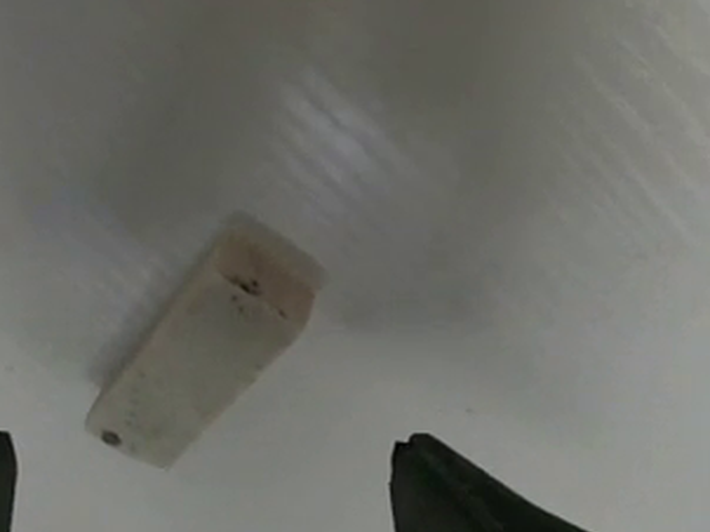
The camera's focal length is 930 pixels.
| lens-to-small whitish block at (x=240, y=309) distance | 16.2 cm |
| the small whitish block at (x=240, y=309) width estimate | 2.0 cm |
